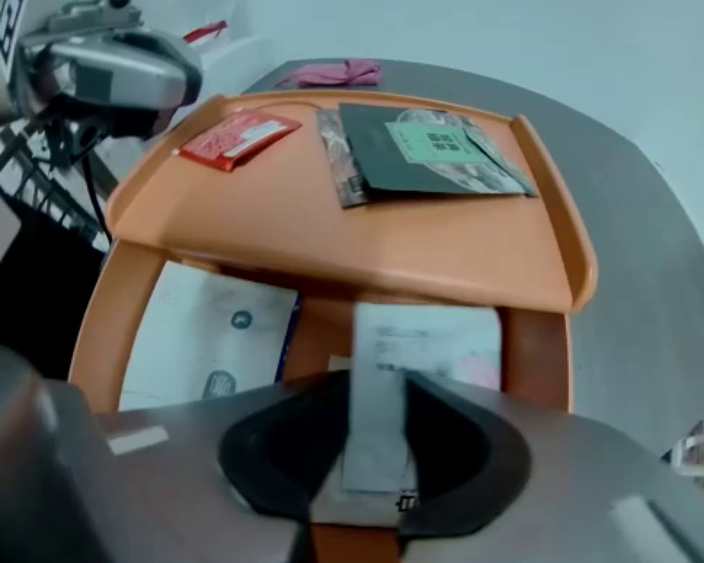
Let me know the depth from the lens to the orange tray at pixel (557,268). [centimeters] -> Depth: 6.6 centimeters.
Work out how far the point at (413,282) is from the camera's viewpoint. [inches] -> 2.8 inches from the camera.
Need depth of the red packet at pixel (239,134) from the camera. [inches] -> Estimated at 4.3 inches.
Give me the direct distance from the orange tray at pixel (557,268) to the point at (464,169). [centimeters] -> They're about 5.8 centimeters apart.
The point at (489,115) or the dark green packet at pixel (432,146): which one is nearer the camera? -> the dark green packet at pixel (432,146)
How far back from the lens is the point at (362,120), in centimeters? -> The depth is 9.5 centimeters.
